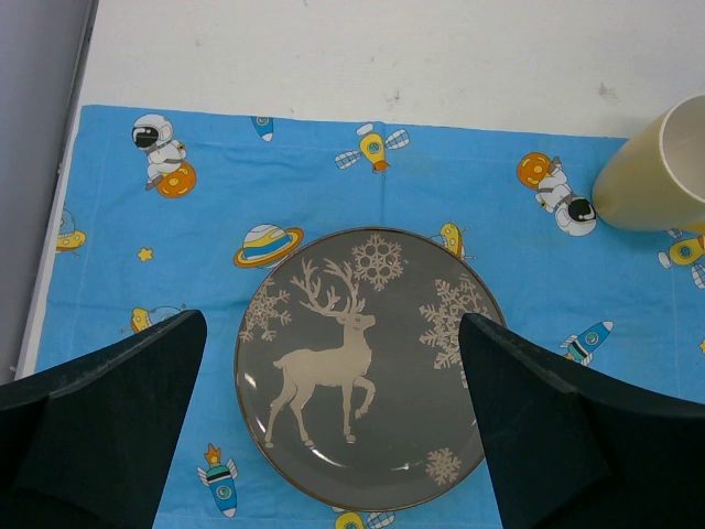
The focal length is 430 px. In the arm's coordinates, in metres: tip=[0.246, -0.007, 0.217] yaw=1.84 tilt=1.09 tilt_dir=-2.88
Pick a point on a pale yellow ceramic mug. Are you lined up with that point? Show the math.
Pale yellow ceramic mug: at (650, 187)
Going straight down, the gripper lands at: (335, 343)
Error right in the picture ≈ 0.217 m
Error up in the picture ≈ 0.104 m
Picture right, in the arm's axes = (cos(yaw), sin(yaw)) = (cos(1.84), sin(1.84)) = (-0.266, 0.964)
Picture up, in the arm's axes = (-sin(yaw), cos(yaw)) = (-0.964, -0.266)
Move = error right × picture right + error up × picture up = 0.217 × (-0.266, 0.964) + 0.104 × (-0.964, -0.266) = (-0.158, 0.182) m
New position = tip + move = (0.246, -0.007) + (-0.158, 0.182) = (0.088, 0.175) m
Distance to move = √((-0.158)² + 0.182²) = 0.241 m
Lined up (within 0.02 m)? 0.241 ≥ 0.02, so no
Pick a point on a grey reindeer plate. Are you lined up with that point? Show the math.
Grey reindeer plate: at (356, 405)
Going straight down, the gripper lands at: (335, 343)
Error right in the picture ≈ 0.016 m
Error up in the picture ≈ -0.048 m
Picture right, in the arm's axes = (cos(yaw), sin(yaw)) = (cos(1.84), sin(1.84)) = (-0.266, 0.964)
Picture up, in the arm's axes = (-sin(yaw), cos(yaw)) = (-0.964, -0.266)
Move = error right × picture right + error up × picture up = 0.016 × (-0.266, 0.964) + (-0.048) × (-0.964, -0.266) = (0.042, 0.028) m
New position = tip + move = (0.246, -0.007) + (0.042, 0.028) = (0.288, 0.021) m
Distance to move = √(0.042² + 0.028²) = 0.050 m
Lined up (within 0.02 m)? 0.050 ≥ 0.02, so no
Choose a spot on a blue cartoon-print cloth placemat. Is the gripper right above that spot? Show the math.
Blue cartoon-print cloth placemat: at (187, 203)
Going straight down, the gripper lands at: (335, 343)
Error right in the picture ≈ -0.128 m
Error up in the picture ≈ 0.116 m
Picture right, in the arm's axes = (cos(yaw), sin(yaw)) = (cos(1.84), sin(1.84)) = (-0.266, 0.964)
Picture up, in the arm's axes = (-sin(yaw), cos(yaw)) = (-0.964, -0.266)
Move = error right × picture right + error up × picture up = -0.128 × (-0.266, 0.964) + 0.116 × (-0.964, -0.266) = (-0.078, -0.154) m
New position = tip + move = (0.246, -0.007) + (-0.078, -0.154) = (0.168, -0.161) m
Distance to move = √((-0.078)² + (-0.154)²) = 0.173 m
Lined up (within 0.02 m)? 0.173 ≥ 0.02, so no
